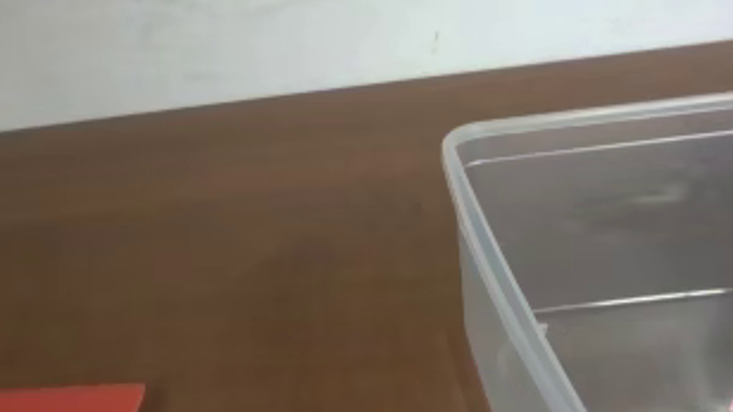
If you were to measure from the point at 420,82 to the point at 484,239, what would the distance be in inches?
14.75

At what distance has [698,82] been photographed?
0.59 metres

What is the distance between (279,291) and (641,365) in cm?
17.3

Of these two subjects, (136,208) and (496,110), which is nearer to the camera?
(136,208)

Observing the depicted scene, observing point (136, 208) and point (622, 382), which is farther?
point (136, 208)

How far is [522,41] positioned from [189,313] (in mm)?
368

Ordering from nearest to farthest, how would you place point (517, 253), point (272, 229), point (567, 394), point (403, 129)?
1. point (567, 394)
2. point (517, 253)
3. point (272, 229)
4. point (403, 129)

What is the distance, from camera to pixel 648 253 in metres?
0.37

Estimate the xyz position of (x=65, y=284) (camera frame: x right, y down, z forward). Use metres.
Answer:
(-0.168, 0.044, 0.414)

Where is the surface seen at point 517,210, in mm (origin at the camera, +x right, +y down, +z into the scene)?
(65, 2, 349)

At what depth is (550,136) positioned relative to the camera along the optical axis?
1.098ft

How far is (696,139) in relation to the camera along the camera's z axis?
0.34 metres

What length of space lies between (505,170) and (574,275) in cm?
6.9

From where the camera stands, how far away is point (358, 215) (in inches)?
18.12

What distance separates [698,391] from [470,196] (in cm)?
13.7

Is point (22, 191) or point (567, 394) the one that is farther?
point (22, 191)

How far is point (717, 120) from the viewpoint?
1.112 ft

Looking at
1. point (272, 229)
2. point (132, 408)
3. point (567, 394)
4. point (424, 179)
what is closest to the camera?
point (567, 394)

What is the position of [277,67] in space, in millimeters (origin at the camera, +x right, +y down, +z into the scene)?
(-72, -108, 606)

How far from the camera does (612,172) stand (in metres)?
0.35

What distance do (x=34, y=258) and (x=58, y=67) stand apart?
20.1 cm

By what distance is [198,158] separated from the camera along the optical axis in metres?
0.54

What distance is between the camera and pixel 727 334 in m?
0.36
